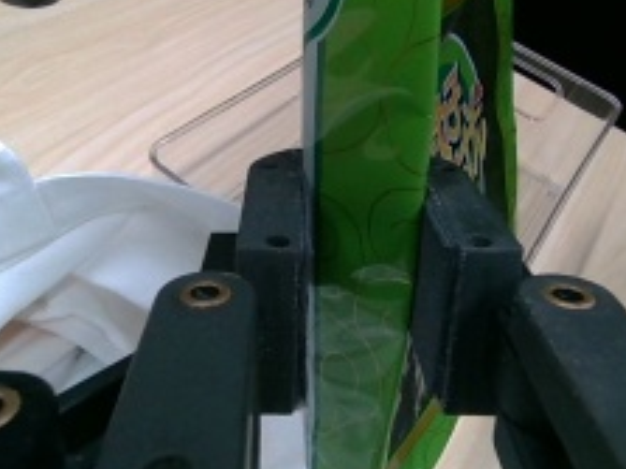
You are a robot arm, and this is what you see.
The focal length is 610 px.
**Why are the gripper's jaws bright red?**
They aren't red; they're black.

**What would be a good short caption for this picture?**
Robot gripper at work above a table

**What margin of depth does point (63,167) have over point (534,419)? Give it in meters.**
0.267

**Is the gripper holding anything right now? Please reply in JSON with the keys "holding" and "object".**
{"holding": true, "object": "green package"}

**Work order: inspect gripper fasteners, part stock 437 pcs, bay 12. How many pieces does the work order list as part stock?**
The work order lists 437 pieces in part stock.

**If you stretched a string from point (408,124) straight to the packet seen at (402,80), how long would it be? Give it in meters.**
0.007

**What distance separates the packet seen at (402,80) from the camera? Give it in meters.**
0.083

